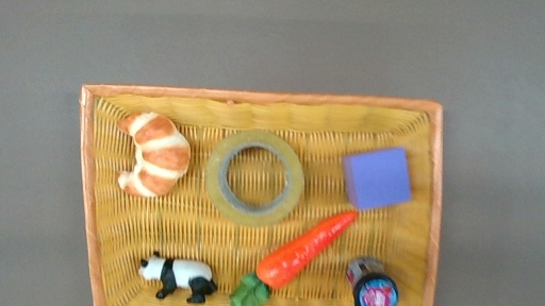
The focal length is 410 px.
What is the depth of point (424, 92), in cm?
50.9
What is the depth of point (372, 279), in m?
0.453
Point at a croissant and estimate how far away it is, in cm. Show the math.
Pixel: (163, 150)
Edge pixels: (153, 112), (154, 195)
Size in the image = √((154 - 153)² + (195 - 112)²) = 83 px
True size ≈ 9.5 cm
Depth = focal length × true size / size in the image = 410 × 9.5 / 83 = 46.9 cm
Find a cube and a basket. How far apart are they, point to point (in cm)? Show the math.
Cube: at (376, 174), depth ≈ 45.7 cm
Basket: at (180, 224), depth ≈ 52.5 cm
Offset across the image ≈ 24.2 cm
Depth offset = 52.5 - 45.7 = 6.8 cm
Distance = √(offset across the image² + depth offset²) = √(24.2² + 6.8²) = 25.1 cm
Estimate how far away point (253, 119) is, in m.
0.487
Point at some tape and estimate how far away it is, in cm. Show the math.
Pixel: (244, 214)
Edge pixels: (205, 177), (303, 177)
Size in the image = 303 - 205 = 98 px
True size ≈ 11.1 cm
Depth = focal length × true size / size in the image = 410 × 11.1 / 98 = 46.4 cm
